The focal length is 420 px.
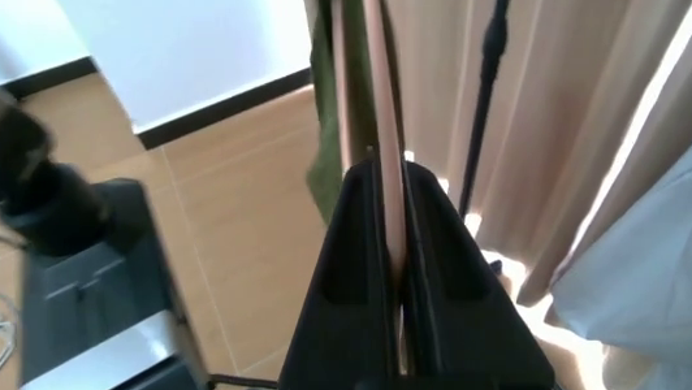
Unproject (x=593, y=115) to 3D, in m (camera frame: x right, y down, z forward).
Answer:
(0.385, -0.124, 0.637)

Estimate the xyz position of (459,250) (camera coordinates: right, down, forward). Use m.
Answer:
(0.027, 0.013, 0.100)

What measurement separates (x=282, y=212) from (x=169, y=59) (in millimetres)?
784

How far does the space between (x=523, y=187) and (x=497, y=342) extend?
3.118ft

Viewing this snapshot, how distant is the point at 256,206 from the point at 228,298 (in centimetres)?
35.4

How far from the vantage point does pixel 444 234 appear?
105mm

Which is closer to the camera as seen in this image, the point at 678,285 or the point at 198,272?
the point at 678,285

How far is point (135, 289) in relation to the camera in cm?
43.1

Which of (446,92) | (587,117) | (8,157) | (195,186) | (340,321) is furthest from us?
(195,186)

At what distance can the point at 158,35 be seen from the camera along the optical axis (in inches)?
62.60

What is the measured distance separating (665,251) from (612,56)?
28.6 cm

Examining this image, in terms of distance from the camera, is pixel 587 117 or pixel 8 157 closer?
pixel 8 157

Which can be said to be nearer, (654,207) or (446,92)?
(654,207)

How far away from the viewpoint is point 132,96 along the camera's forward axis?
171.1 cm

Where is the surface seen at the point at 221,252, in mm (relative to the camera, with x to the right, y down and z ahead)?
(-415, 194, 1430)

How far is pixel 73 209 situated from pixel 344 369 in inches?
18.45

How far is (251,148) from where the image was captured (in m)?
1.720

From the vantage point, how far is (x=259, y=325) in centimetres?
123.7

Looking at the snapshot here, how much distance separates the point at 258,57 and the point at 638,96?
5.090 ft

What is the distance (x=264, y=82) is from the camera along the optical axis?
190.4cm

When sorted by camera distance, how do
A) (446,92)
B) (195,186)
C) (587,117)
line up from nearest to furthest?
(587,117)
(446,92)
(195,186)

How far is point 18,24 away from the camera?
6.499ft

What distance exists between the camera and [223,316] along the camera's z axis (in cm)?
127.8
